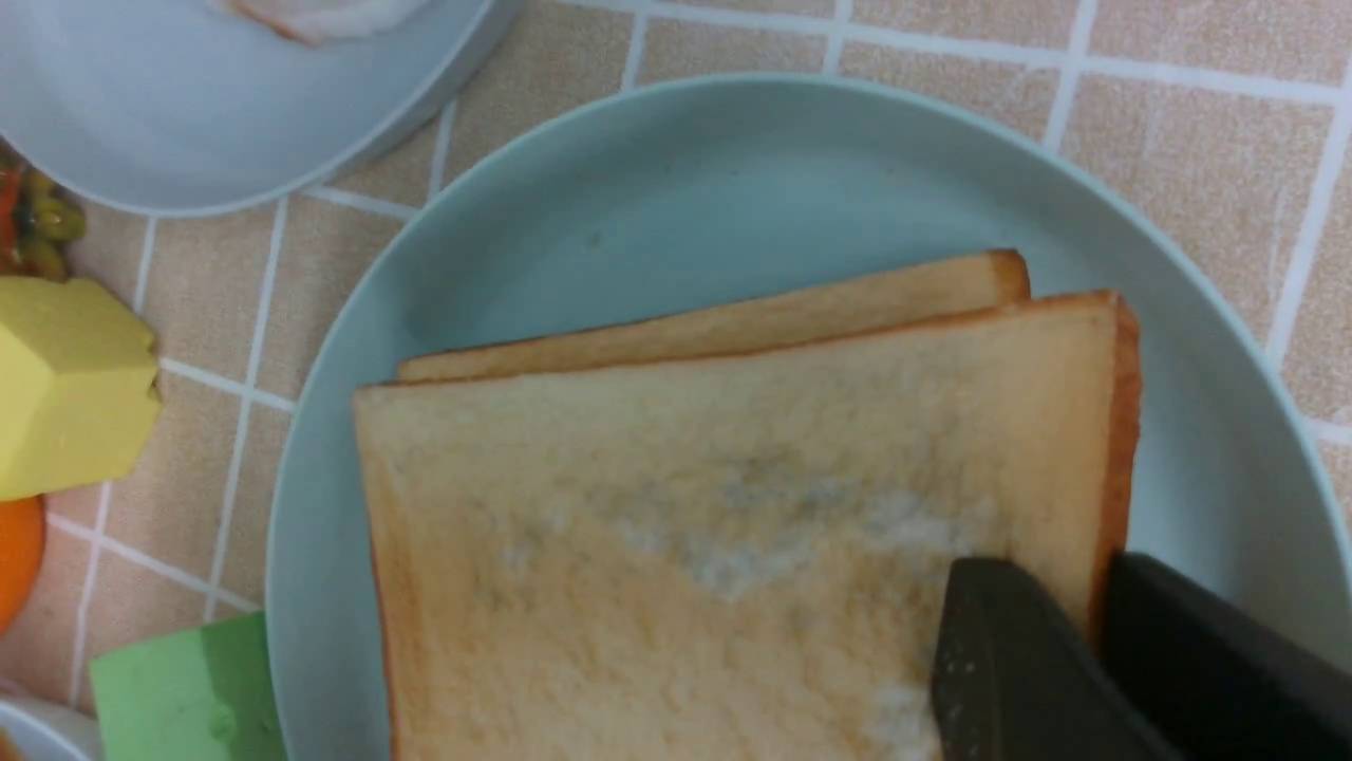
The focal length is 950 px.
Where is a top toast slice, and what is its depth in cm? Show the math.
Location: (740, 508)
Edge pixels: (381, 606), (1127, 508)
Size in the image = √((1127 - 381)² + (606 - 508)²) = 752 px
Actual size ≈ 10.6 cm
Depth = focal length · actual size / size in the image = 950 · 10.6 / 752 = 13.4 cm
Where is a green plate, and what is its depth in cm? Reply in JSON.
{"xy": [740, 158], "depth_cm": 17.0}
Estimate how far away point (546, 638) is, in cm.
13.8
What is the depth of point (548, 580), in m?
0.136
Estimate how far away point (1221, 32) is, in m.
0.158
